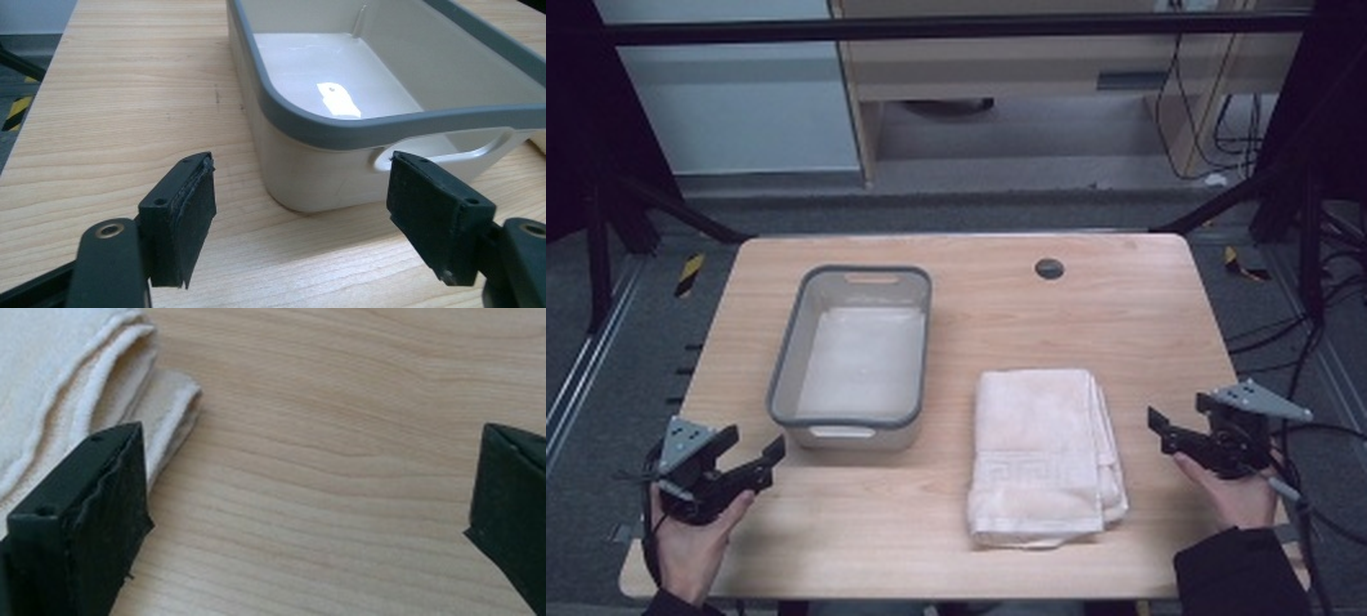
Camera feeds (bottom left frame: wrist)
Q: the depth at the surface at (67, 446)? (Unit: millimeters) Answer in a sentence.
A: The surface at (67, 446) is at a depth of 158 millimeters.
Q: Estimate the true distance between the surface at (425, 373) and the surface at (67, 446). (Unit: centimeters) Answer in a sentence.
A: The straight-line distance between the surface at (425, 373) and the surface at (67, 446) is 15.2 centimeters.
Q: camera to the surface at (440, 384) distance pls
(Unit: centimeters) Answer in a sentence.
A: The surface at (440, 384) appears at a camera distance of 21.1 centimeters.
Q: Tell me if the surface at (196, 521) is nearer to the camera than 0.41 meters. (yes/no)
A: yes
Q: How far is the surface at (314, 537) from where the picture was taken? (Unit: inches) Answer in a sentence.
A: The surface at (314, 537) is at a depth of 6.9 inches.
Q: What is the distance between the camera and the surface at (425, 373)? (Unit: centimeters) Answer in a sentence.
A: The estimated depth of the surface at (425, 373) from the camera is 21.6 centimeters.
